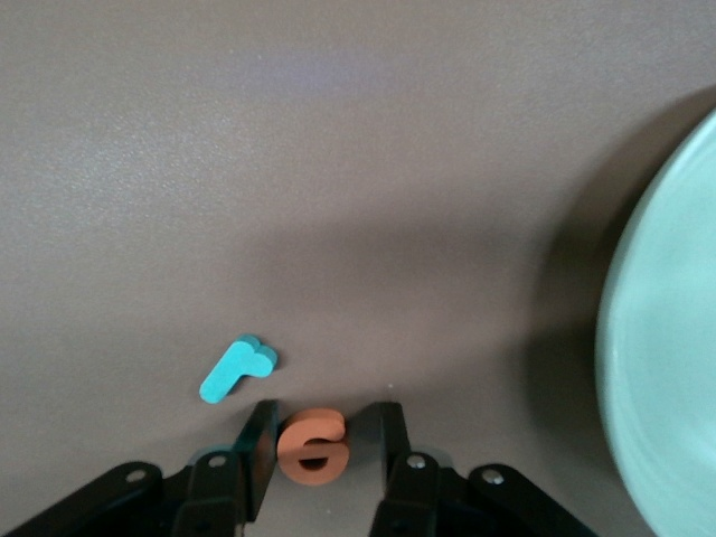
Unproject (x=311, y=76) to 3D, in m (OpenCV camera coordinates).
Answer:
(-0.016, -0.063, 0.140)

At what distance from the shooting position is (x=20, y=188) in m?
0.14

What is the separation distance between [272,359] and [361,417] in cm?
3.9

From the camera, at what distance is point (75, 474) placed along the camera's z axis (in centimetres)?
15.5

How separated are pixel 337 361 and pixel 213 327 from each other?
0.04m

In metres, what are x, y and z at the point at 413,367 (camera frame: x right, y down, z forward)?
(0.019, 0.035, 0.155)

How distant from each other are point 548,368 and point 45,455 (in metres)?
0.18

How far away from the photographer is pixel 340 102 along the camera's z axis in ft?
0.47

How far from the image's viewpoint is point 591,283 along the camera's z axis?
15.3 centimetres

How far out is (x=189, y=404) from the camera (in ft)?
0.50

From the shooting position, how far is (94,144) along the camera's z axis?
0.14 meters

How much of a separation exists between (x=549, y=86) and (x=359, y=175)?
2.76 inches

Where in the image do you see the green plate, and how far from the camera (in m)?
(661, 370), 0.153 m

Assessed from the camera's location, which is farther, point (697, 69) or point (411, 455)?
point (697, 69)

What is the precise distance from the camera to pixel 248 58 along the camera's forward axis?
139 mm

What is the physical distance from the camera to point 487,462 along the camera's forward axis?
0.528ft

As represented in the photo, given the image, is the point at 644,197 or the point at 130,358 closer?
the point at 644,197
